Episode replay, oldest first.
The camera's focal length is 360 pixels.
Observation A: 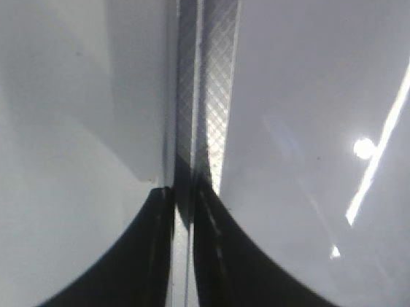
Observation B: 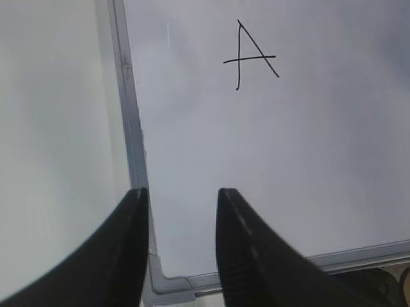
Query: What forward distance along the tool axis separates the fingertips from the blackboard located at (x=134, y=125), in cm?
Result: Still 24.8 cm.
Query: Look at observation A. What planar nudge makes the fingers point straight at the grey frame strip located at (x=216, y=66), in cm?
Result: Correction is 0.9 cm right and 5.0 cm up.
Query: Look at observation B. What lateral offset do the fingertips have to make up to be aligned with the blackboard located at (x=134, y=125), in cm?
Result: Something like 5.0 cm left.
